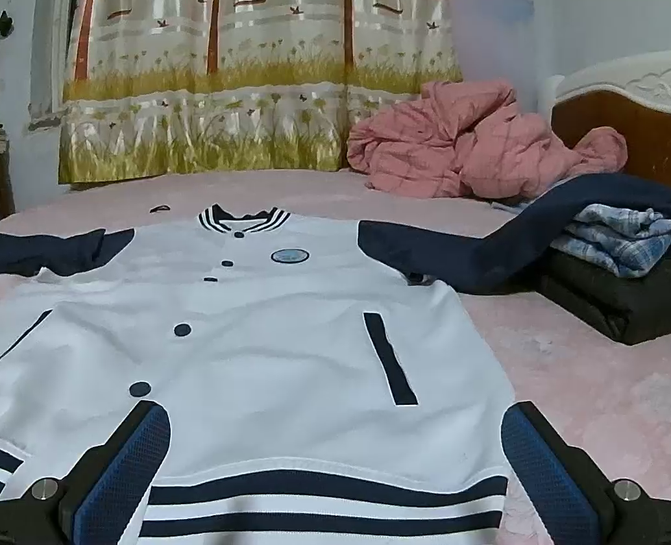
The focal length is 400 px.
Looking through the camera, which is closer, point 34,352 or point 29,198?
point 34,352

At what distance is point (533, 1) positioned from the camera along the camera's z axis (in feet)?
4.139

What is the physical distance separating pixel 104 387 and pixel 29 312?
0.236 metres

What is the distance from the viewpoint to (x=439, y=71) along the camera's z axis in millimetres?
1338

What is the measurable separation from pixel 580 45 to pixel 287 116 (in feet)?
3.920

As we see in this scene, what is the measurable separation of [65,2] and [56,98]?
1.687ft

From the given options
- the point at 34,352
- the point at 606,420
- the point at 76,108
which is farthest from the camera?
the point at 76,108

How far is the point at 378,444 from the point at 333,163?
4.161 ft

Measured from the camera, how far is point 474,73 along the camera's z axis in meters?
1.373

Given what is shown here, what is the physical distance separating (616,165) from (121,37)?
171.7 cm

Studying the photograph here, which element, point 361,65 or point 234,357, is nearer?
point 234,357

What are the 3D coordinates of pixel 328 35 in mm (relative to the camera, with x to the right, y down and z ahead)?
(-26, -836, 1228)

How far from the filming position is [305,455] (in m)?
0.201

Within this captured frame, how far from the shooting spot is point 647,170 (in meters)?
0.860

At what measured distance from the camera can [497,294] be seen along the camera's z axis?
474 millimetres

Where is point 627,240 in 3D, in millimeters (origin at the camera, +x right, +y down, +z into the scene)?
(323, -39, 355)

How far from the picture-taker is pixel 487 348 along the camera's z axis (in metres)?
0.333

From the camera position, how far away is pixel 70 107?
46.33 inches

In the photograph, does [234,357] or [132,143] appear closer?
[234,357]

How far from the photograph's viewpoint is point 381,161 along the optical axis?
1215 mm

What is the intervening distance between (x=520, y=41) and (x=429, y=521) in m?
1.756

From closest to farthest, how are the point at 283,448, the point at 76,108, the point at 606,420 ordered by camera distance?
1. the point at 283,448
2. the point at 606,420
3. the point at 76,108

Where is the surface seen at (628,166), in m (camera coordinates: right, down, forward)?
(0.887, -0.332, 0.941)
